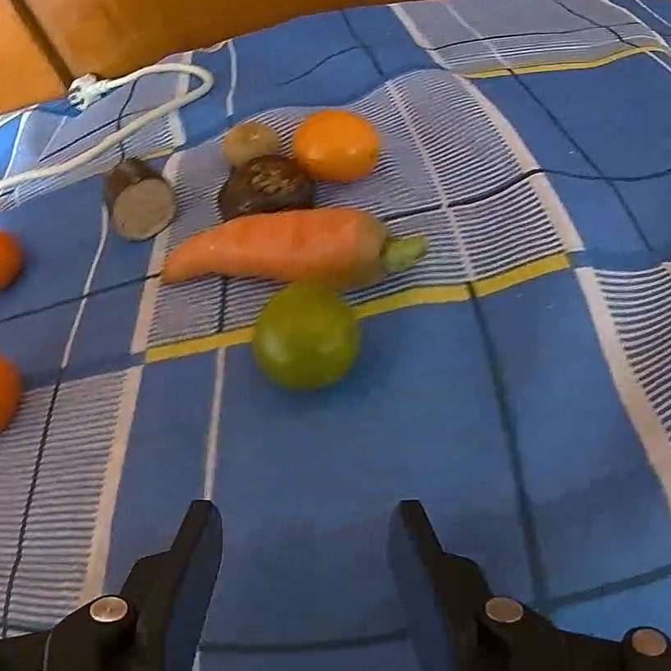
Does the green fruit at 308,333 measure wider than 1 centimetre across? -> Yes.
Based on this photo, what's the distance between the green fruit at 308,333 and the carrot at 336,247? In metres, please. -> They're about 0.034 metres apart.
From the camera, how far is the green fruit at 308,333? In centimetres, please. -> 14.6 centimetres, roughly.
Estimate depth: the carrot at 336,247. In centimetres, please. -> I'd say 16.0 centimetres.
